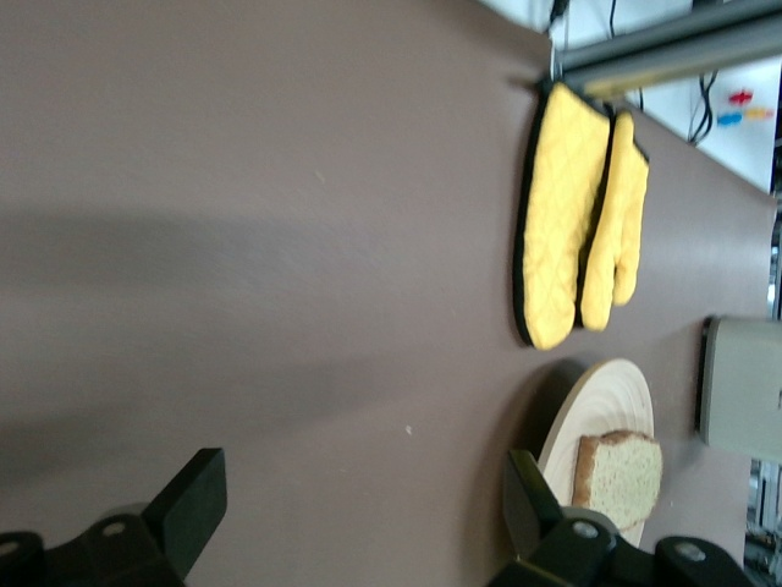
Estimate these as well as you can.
Q: The plate at (x=611, y=398): left or right of the hand? Reply in plain English.
A: Going by the photo, right.
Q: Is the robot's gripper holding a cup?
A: No, there is no cup in the gripper.
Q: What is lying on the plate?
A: A slice of bread.
Q: How far to go forward till I'm level with the plate at (x=611, y=398)? Reply in plain English.
A: About 34 centimeters.
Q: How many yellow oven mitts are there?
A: Two.
